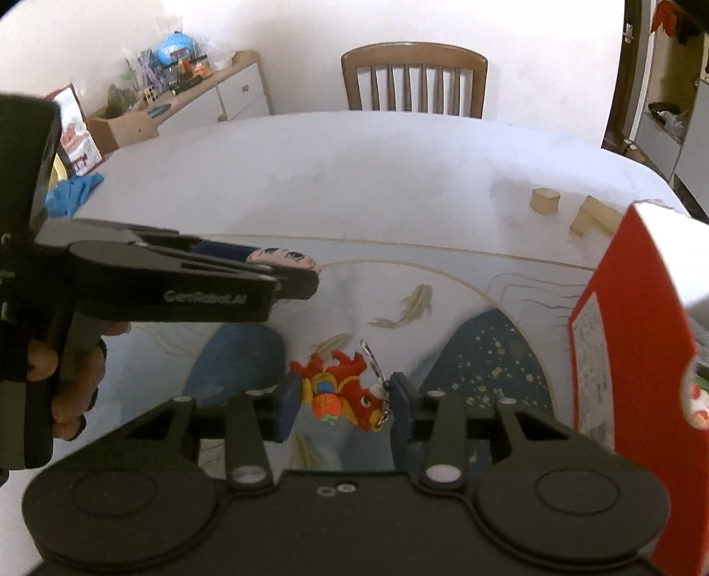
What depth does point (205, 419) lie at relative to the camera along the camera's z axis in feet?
0.274

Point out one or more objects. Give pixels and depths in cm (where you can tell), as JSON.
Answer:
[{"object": "red fish keychain", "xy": [344, 392], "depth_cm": 14.7}, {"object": "plush toy", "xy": [284, 260]}, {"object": "blue cloth", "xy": [72, 192]}]

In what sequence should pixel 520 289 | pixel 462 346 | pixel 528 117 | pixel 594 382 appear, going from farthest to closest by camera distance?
pixel 528 117
pixel 520 289
pixel 462 346
pixel 594 382

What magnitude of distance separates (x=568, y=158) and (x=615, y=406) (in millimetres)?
366

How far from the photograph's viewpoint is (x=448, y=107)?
36.75 inches

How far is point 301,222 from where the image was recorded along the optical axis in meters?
0.303

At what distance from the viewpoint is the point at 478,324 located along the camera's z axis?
0.705ft

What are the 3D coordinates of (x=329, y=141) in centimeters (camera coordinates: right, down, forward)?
(-2.5, -21.5, 40.1)

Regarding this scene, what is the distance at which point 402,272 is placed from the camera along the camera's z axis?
0.822ft

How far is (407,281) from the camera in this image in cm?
24.5

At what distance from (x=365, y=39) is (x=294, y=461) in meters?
1.166

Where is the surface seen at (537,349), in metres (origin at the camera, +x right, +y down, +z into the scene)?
(0.129, 0.032, 0.197)

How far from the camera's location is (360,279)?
0.251m

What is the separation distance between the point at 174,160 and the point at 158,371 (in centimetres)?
40.2

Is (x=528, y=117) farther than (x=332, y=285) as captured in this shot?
Yes

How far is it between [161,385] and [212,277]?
15.3 centimetres

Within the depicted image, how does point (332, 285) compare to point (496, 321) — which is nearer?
point (496, 321)

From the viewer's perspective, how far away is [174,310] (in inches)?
4.20
